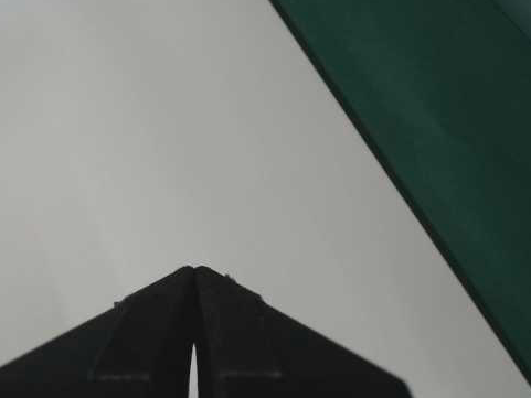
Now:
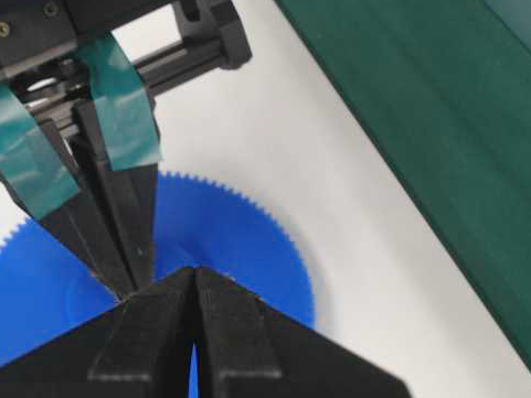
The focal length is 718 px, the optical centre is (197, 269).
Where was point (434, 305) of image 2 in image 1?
[417, 292]
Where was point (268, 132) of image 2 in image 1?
[246, 112]
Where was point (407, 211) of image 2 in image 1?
[389, 193]
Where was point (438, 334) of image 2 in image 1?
[422, 321]
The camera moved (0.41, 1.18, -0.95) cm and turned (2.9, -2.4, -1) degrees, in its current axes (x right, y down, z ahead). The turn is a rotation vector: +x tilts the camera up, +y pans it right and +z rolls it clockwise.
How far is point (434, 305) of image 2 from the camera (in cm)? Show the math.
Same point in image 1: (417, 292)
Lens distortion: small
With the camera's turn undone = (417, 292) rotated by (-2.9, 2.4, 1) degrees = (450, 333)
Shift in y = 333 - 305 = 28 px
Pixels from centre = 333 - 269 = 64 px
Depth = (focal length × move down - pixels from centre × move ahead) / shift = (718 × 1.18 - 64 × (-0.95)) / 28 = (847.24 - (-60.8)) / 28 = 908.04 / 28 = 32.4 cm
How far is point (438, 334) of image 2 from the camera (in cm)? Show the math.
Same point in image 1: (422, 321)
Lens distortion: small
With the camera's turn undone = (422, 321) rotated by (-2.9, 2.4, 1) degrees = (455, 363)
Shift in y = 363 - 334 = 29 px
Pixels from centre = 363 - 269 = 94 px
Depth = (focal length × move down - pixels from centre × move ahead) / shift = (718 × 1.18 - 94 × (-0.95)) / 29 = (847.24 - (-89.3)) / 29 = 936.54 / 29 = 32.3 cm
